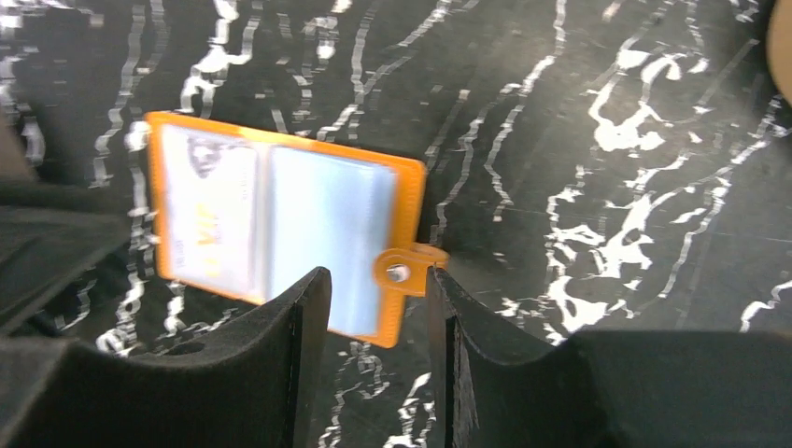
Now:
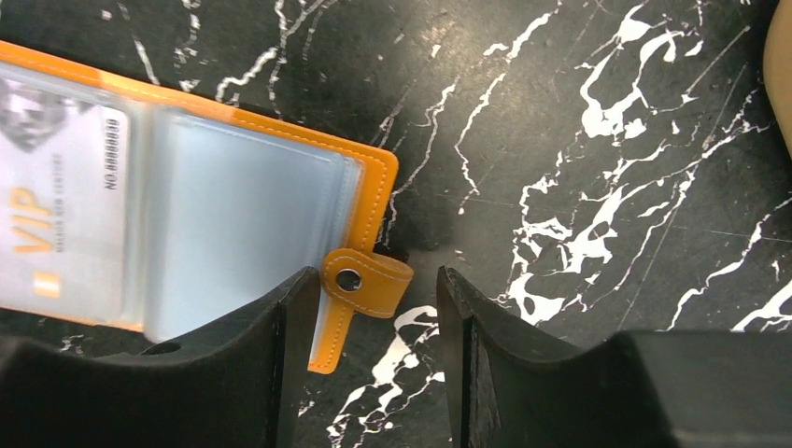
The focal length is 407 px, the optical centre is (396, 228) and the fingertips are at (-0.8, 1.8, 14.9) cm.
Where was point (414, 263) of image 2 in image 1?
[460, 263]
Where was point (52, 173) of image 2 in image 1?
[215, 191]
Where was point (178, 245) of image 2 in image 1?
[280, 238]
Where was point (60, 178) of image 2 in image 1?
[218, 194]
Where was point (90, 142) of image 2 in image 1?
[233, 170]
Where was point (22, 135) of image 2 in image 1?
[201, 170]
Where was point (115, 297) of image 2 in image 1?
[245, 277]
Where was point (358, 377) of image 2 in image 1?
[422, 364]
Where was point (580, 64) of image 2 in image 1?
[585, 91]
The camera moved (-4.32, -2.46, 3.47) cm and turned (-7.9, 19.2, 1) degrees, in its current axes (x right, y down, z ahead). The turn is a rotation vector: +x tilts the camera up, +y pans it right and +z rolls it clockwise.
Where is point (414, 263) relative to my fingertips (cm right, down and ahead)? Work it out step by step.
In image 1: (460, 263)
Lens distortion: small
Corrected for the turn = (460, 263) rotated by (7.9, -19.2, -1) degrees = (322, 206)
Parallax in x = 322 - 414 = -92 px
Pixels from centre = 322 - 396 = -74 px
Depth = (focal length × move right - pixels from centre × move ahead) / parallax = (407 × (-4.32) - (-74) × 3.47) / (-92) = (-1758.24 - (-256.78)) / (-92) = -1501.46 / (-92) = 16.3 cm
Right of the camera = (x - centre x) × depth / focal length = (414 - 396) × 16.3 / 407 = 0.7 cm
Down from the camera = (y - centre y) × depth / focal length = (263 - 228) × 16.3 / 407 = 1.4 cm
From the fingertips = (right, down, depth) - fingertips = (0.7, 1.4, 16.3) - (-0.8, 1.8, 14.9) = (1.5, -0.4, 1.4) cm
Between the fingers? maybe
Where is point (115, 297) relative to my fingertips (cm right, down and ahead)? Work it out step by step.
In image 1: (245, 277)
Lens distortion: small
Corrected for the turn = (245, 277) rotated by (7.9, -19.2, -1) degrees = (63, 229)
Parallax in y = 229 - 297 = -68 px
Pixels from centre = 229 - 228 = 1 px
Depth = (focal length × move down - pixels from centre × move ahead) / parallax = (407 × (-2.46) - 1 × 3.47) / (-68) = (-1001.22 - 3.47) / (-68) = -1004.69 / (-68) = 14.8 cm
Right of the camera ≈ -10.4 cm
Down from the camera ≈ 2.5 cm
From the fingertips = (right, down, depth) - fingertips = (-10.4, 2.5, 14.8) - (-0.8, 1.8, 14.9) = (-9.6, 0.7, -0.1) cm
Between the fingers? no
